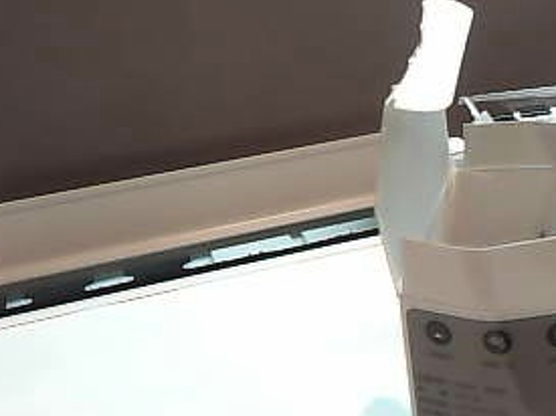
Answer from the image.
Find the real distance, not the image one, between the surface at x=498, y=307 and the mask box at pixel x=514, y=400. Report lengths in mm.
41 mm
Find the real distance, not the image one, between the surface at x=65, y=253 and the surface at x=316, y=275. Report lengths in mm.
228 mm
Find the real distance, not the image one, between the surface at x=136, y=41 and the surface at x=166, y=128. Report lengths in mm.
83 mm
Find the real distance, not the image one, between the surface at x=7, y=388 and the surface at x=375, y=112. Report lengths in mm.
409 mm
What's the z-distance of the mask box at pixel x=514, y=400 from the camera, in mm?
345 mm
